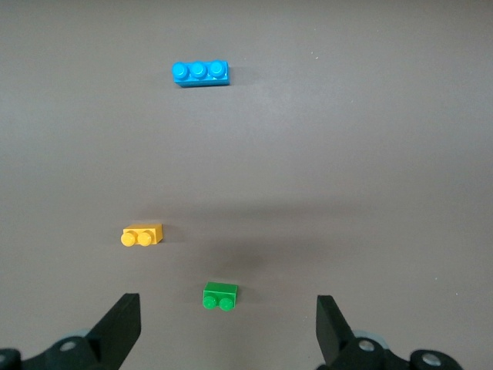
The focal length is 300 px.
From the camera's view, would pushing the yellow block at x=142, y=233 on its right side make it slide toward the green brick at x=219, y=295? Answer: no
If the robot exchanged the positions of the yellow block at x=142, y=233 and the green brick at x=219, y=295, would the green brick at x=219, y=295 appear on the left or right of the yellow block at x=142, y=233? Answer: left
